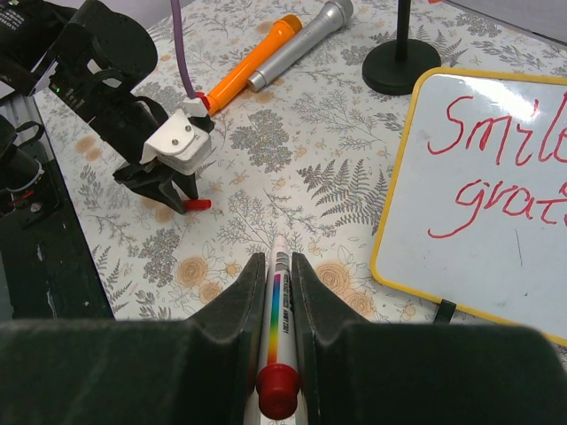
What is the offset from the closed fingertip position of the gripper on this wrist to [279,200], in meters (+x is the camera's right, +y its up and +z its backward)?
(-0.004, 0.040, -0.311)

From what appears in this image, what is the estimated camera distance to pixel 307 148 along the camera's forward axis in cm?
49.6

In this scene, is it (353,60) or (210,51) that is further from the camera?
(210,51)

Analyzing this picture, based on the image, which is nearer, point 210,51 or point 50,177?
point 50,177

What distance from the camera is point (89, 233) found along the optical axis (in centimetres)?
50.4

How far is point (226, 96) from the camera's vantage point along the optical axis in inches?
22.31

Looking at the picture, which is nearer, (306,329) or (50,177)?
(306,329)

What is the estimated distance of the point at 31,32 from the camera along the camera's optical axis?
0.304 m

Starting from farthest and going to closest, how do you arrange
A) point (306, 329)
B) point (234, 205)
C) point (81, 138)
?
point (81, 138), point (234, 205), point (306, 329)

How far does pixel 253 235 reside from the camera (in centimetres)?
44.2

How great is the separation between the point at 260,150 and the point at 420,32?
13.41 inches

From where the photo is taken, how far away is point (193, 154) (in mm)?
323

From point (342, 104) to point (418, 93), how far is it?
0.217 meters

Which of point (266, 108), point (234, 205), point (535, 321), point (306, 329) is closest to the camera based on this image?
point (306, 329)

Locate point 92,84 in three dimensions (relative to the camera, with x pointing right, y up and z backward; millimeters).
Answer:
(-175, 121, -316)

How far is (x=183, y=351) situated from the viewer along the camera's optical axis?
0.038 metres

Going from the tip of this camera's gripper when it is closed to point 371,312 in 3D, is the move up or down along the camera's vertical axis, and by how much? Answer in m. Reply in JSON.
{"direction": "down", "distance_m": 0.081}

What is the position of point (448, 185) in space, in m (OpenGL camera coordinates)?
(0.151, 0.028, -0.317)

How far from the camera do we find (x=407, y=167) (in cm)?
33.0

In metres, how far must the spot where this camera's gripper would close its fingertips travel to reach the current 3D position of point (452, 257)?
0.235

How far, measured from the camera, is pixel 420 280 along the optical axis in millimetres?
337

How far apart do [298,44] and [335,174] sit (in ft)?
0.875

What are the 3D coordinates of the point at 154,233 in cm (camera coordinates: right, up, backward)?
(-17.8, -2.3, -47.8)

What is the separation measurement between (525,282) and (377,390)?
0.337 m

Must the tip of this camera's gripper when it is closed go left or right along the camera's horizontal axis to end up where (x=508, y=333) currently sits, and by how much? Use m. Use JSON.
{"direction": "right", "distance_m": 0.024}

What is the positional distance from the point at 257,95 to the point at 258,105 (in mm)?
26

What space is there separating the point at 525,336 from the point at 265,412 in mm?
62
